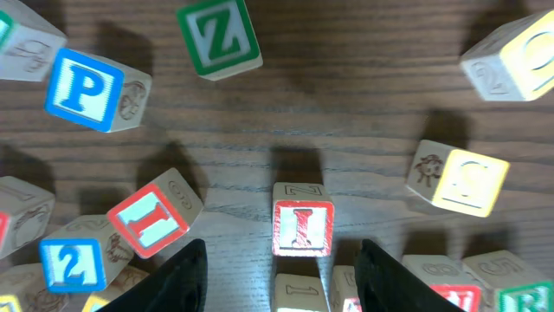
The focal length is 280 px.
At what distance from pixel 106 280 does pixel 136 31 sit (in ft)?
0.429

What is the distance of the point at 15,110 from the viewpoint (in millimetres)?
154

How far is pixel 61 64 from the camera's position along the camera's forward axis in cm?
12.1

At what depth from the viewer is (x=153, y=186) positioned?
134mm

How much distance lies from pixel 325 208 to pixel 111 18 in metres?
0.148

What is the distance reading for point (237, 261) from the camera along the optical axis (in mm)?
176

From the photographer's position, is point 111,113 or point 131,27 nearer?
point 111,113

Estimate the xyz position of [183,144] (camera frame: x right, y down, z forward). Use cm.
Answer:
(-5.5, -0.7, 16.0)

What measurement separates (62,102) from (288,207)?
11.3cm

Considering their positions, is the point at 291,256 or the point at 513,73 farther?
the point at 291,256

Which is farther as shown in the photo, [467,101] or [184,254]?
[467,101]

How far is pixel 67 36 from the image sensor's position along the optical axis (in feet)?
0.483

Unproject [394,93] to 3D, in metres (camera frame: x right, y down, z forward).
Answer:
(0.064, -0.035, 0.157)

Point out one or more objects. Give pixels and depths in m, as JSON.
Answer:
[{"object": "tilted cube", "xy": [155, 215], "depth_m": 0.136}]

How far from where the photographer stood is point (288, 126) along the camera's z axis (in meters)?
0.159

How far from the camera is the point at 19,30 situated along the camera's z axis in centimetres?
12.1

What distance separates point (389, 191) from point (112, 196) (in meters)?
0.165

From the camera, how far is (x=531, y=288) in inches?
5.89
